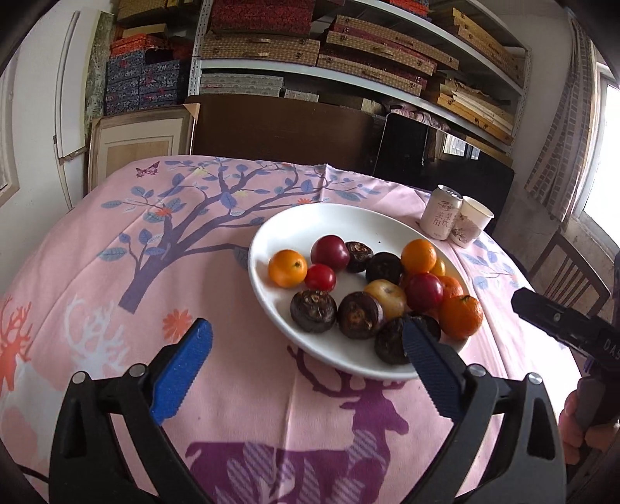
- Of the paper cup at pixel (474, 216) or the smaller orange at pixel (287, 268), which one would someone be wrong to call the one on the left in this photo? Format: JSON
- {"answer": "the paper cup"}
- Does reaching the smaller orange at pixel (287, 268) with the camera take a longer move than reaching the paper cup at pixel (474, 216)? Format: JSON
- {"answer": "no"}
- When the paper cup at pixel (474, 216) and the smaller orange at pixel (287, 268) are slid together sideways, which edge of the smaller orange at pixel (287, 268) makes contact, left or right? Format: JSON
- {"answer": "right"}
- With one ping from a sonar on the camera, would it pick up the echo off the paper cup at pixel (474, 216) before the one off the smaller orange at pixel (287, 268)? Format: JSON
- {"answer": "no"}
